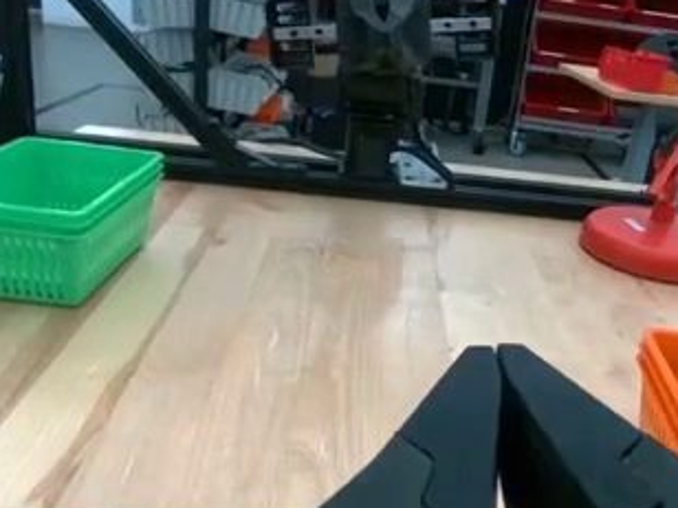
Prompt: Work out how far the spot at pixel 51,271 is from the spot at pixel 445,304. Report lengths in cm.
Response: ~26.6 cm

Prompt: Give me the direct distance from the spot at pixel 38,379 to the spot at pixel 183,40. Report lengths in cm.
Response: ~258.1 cm

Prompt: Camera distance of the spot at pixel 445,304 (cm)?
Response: ~53.0 cm

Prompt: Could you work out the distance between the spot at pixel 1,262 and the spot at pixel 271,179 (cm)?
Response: ~32.4 cm

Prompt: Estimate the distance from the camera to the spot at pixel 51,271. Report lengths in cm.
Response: ~46.8 cm

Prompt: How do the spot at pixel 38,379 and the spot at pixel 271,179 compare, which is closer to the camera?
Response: the spot at pixel 38,379

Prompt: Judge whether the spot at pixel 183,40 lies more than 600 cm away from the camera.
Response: no

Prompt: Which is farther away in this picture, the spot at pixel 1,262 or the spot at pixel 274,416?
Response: the spot at pixel 1,262

